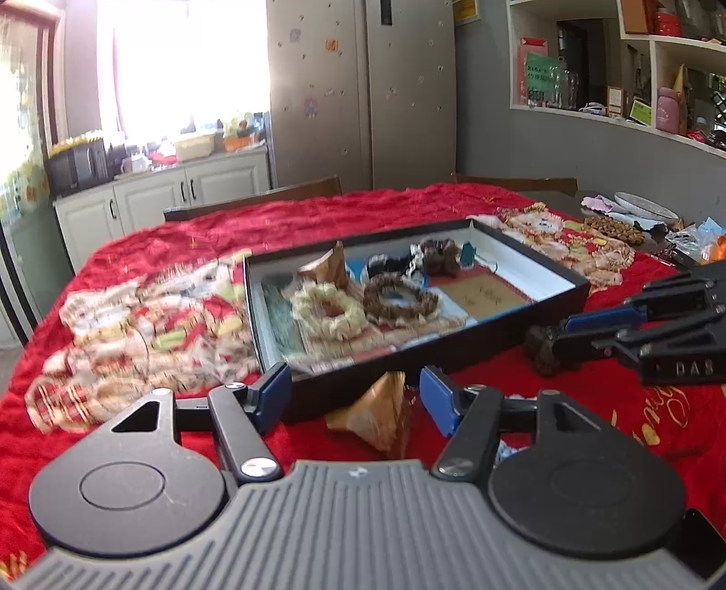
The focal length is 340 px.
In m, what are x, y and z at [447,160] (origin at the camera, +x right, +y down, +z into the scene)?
(0.456, -0.665, 1.623)

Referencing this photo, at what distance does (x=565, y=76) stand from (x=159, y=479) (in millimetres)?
1582

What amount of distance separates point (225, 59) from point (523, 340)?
233.7 centimetres

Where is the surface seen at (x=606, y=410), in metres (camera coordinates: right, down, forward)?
(0.194, 0.096, 0.200)

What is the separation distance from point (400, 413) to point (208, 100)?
2.307 metres

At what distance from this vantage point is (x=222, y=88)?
179.1 centimetres

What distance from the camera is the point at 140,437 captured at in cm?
6.2

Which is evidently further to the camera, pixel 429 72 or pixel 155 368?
pixel 429 72

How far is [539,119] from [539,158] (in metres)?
0.169

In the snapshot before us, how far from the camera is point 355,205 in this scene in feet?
2.154

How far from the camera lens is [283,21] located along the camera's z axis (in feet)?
3.549

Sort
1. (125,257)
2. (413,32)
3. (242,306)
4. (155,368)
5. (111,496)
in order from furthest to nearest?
1. (413,32)
2. (125,257)
3. (242,306)
4. (155,368)
5. (111,496)

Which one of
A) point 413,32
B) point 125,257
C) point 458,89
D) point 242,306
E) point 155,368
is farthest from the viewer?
point 458,89

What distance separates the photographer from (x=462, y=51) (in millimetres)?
1388

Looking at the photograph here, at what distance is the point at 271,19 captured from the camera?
105.9 cm

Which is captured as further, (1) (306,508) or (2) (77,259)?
(2) (77,259)

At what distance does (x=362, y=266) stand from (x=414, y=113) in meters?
1.355

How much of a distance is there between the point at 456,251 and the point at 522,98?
1245 mm

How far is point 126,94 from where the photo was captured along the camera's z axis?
1582 millimetres

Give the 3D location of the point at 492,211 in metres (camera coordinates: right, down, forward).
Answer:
(0.260, -0.151, 0.612)

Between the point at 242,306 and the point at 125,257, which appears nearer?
the point at 242,306

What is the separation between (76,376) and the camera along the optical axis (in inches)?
9.61

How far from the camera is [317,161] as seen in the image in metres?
1.442
